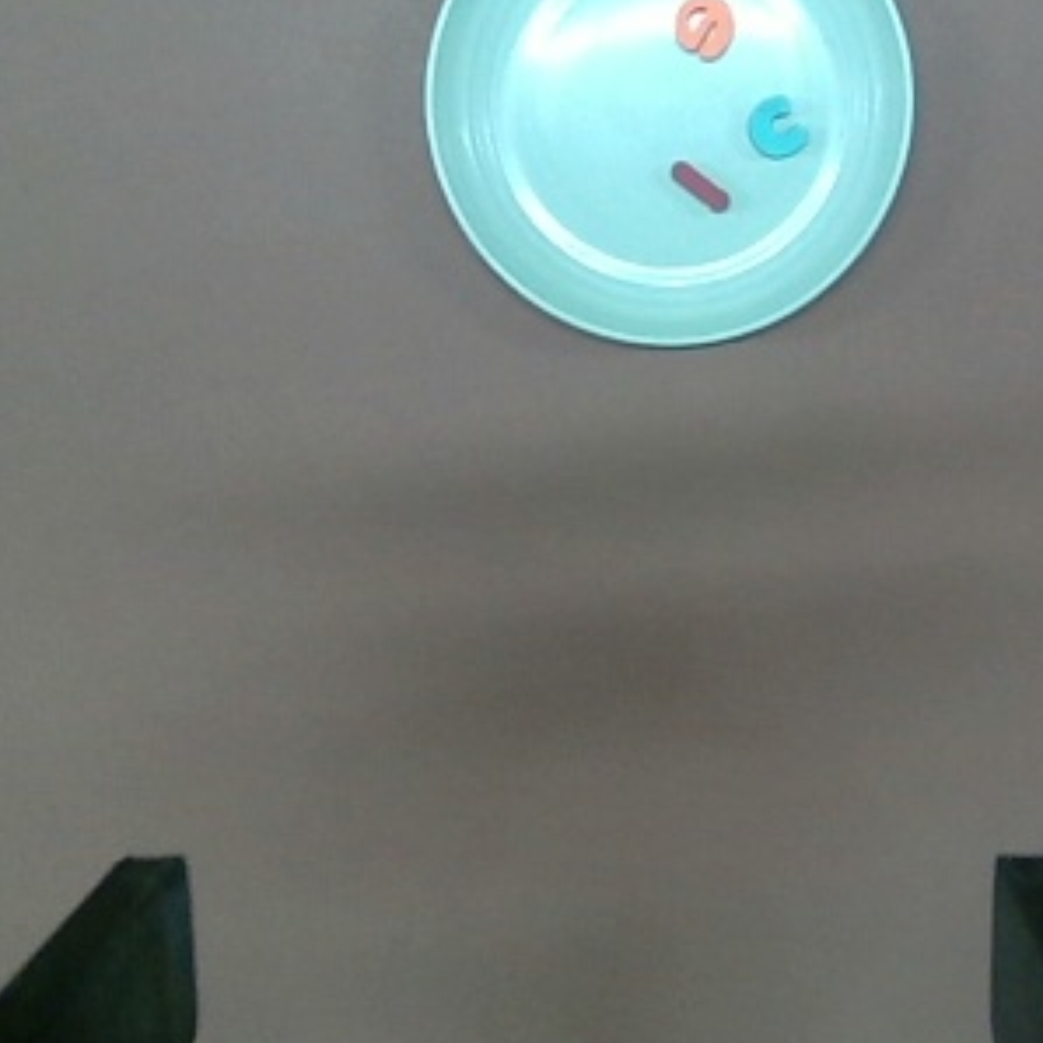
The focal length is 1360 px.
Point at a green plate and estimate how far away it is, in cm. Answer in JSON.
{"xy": [666, 183], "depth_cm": 57.3}
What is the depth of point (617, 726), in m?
0.616
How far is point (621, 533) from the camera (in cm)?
60.2
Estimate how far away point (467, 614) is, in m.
0.607
